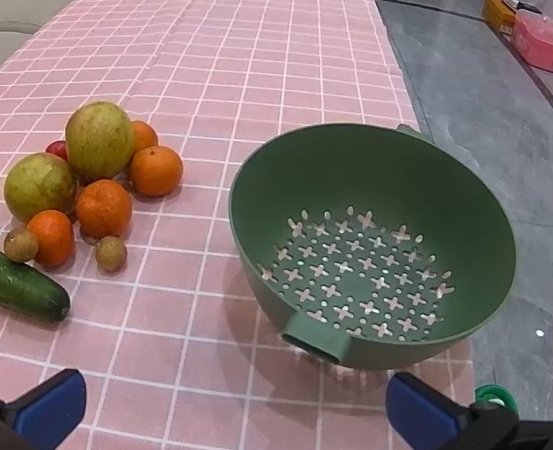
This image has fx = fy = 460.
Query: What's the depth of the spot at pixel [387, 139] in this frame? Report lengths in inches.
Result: ~14.4 inches
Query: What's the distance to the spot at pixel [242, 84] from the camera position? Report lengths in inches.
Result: ~21.8 inches
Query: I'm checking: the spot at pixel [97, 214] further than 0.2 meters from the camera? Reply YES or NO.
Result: YES
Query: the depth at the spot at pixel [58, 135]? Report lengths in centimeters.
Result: ~46.7 centimeters
